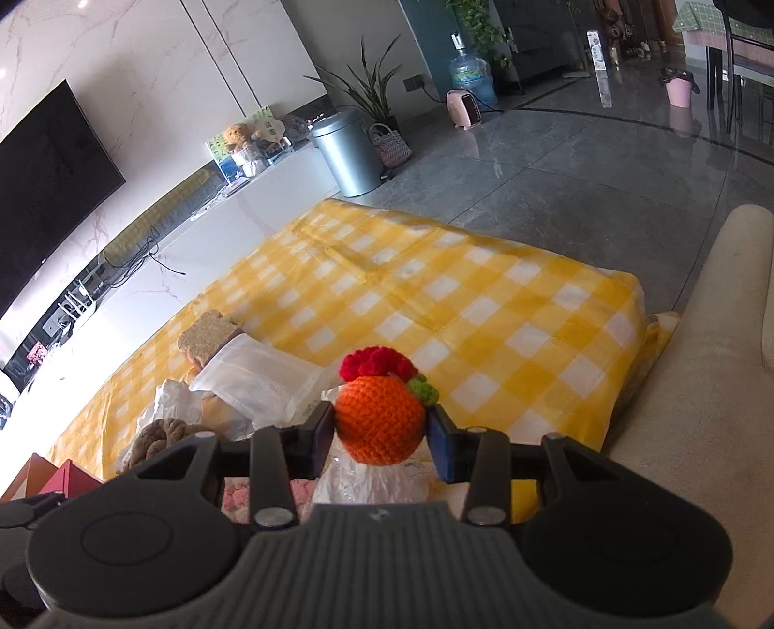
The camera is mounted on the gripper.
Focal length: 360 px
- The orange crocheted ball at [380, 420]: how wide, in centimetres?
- 3.2 centimetres
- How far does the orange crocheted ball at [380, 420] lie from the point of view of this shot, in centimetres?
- 12.4 centimetres
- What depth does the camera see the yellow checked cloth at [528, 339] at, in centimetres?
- 27.5 centimetres
